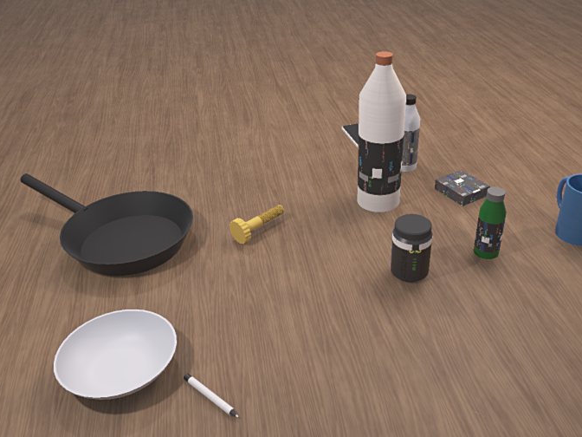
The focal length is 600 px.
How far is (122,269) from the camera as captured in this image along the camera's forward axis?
3.440ft

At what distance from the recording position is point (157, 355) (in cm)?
89.8

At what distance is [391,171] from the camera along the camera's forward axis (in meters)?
1.154

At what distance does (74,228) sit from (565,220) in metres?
0.918

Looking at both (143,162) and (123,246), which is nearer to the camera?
(123,246)

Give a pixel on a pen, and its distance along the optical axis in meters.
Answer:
[210, 394], 0.828 meters

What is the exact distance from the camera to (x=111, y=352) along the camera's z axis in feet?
2.995

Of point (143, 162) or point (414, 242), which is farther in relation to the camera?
point (143, 162)

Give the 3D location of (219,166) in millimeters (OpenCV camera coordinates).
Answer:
(-165, -122, 1396)

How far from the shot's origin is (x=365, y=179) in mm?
1178

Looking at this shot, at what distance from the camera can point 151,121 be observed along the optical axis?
1.618 metres

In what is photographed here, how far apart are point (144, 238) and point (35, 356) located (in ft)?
1.024

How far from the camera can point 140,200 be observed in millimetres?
1225

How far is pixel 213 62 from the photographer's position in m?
1.993

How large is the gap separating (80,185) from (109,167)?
0.291 feet

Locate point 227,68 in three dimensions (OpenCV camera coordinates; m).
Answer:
(-0.205, -0.483, 1.940)

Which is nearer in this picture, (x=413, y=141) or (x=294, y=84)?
(x=413, y=141)

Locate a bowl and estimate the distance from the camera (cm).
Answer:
[115, 354], 90.9 cm

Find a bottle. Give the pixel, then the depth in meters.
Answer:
[381, 138], 1.112 meters

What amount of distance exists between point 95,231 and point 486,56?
139.9 cm
